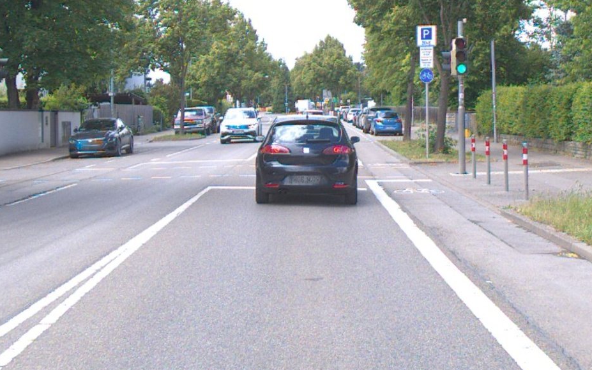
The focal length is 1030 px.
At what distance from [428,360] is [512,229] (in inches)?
293

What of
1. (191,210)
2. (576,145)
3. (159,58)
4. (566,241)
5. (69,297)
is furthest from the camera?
(159,58)

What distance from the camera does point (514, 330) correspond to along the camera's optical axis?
24.6ft

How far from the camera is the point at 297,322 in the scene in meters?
7.70

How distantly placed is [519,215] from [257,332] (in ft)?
26.0

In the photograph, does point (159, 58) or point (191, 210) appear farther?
point (159, 58)

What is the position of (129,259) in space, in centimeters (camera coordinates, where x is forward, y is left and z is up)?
(1093, 175, -74)

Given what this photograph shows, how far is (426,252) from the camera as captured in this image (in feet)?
38.0

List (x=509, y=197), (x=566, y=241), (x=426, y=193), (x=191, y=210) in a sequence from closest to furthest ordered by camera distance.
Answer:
(x=566, y=241)
(x=191, y=210)
(x=509, y=197)
(x=426, y=193)

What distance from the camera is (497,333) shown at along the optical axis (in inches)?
288

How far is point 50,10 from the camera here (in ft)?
137

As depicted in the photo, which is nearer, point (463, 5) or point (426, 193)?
point (426, 193)

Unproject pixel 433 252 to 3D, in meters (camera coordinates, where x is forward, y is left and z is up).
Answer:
(11.50, -1.53, -0.71)

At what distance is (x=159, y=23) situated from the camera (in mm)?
61205

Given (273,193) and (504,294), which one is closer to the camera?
(504,294)

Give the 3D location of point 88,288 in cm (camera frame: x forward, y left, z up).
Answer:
(908, 180, -86)

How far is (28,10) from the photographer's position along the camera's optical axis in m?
45.8

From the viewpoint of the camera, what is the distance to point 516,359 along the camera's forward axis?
6680mm

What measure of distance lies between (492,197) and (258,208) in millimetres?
4322

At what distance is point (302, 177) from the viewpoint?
1636 centimetres

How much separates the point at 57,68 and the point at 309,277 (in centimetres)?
3469

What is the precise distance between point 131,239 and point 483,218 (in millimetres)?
5368

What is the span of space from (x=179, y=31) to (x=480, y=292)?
175 feet
